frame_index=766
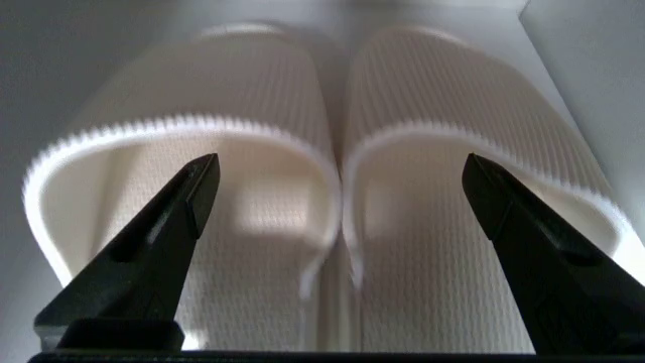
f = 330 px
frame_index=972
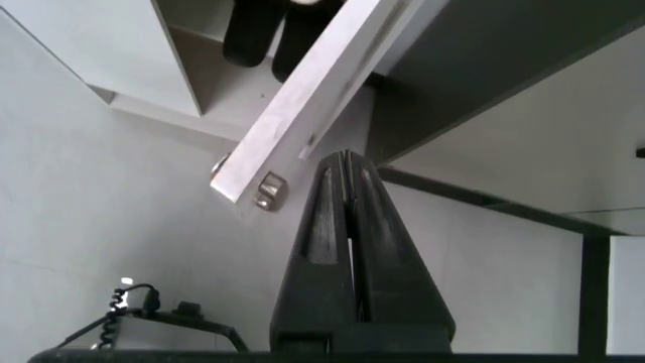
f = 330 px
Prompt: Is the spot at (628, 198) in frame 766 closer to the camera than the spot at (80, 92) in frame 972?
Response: Yes.

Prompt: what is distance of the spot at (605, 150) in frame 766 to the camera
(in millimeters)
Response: 188 mm.

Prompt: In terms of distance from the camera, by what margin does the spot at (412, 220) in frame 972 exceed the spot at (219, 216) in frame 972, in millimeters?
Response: 194 mm.

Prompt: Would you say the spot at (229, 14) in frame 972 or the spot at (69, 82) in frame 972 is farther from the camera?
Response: The spot at (69, 82) in frame 972.

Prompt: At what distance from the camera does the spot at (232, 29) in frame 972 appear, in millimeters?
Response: 549 mm.

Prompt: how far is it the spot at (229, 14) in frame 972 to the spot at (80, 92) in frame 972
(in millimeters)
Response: 485 mm.

